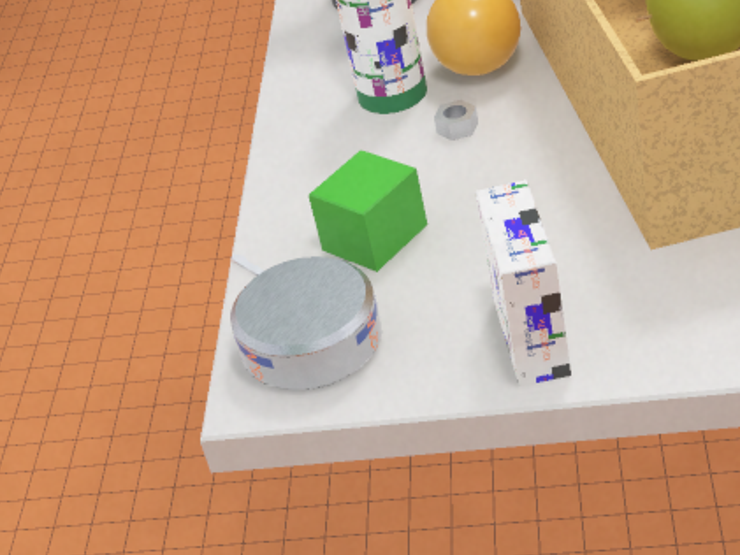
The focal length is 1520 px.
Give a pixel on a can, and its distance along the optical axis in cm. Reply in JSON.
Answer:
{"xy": [306, 324], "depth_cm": 86.1}

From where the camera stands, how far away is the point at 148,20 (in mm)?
2916

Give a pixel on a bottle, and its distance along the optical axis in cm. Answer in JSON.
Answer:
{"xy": [375, 6], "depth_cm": 101.5}

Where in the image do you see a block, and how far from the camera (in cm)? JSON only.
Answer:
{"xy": [368, 209], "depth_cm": 91.2}

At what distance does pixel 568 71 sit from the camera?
101.9cm

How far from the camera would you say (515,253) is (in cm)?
80.0

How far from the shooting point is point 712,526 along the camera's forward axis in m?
1.760

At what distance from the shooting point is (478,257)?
934 mm
